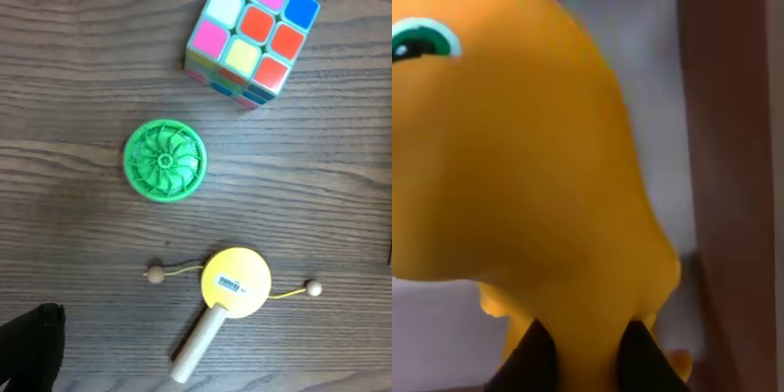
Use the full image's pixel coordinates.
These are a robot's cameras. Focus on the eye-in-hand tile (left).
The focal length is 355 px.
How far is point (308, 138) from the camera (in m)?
0.257
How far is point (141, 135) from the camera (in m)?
0.213
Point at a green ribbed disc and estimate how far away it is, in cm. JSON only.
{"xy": [166, 160], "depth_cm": 21.6}
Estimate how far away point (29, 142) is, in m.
0.223
